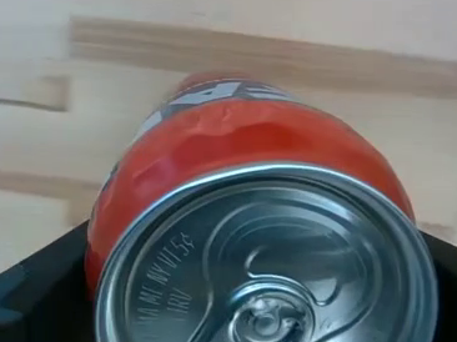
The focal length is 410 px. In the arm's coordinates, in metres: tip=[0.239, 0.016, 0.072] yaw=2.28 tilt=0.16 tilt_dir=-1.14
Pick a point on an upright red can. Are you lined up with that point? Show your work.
Upright red can: at (262, 285)
Going straight down, the gripper lands at: (246, 235)
Gap right in the image ≈ 0.005 m
Gap up in the image ≈ 0.012 m, ignoring height (the point only appears below the landing spot because of the viewpoint)
Image right, in the arm's axes = (cos(yaw), sin(yaw)) = (cos(2.28), sin(2.28)) = (-0.651, 0.759)
Image up, in the arm's axes = (-sin(yaw), cos(yaw)) = (-0.759, -0.651)
Move = gap right * image right + gap up * image up = 0.005 * (-0.651, 0.759) + 0.012 * (-0.759, -0.651) = (-0.012, -0.004) m
Target = tip + move = (0.239, 0.016) + (-0.012, -0.004) = (0.227, 0.012) m
Length of the move = sqrt((-0.012)^2 + (-0.004)^2) = 0.013 m
Lined up (within 0.02 m)? 0.013 < 0.02, so yes
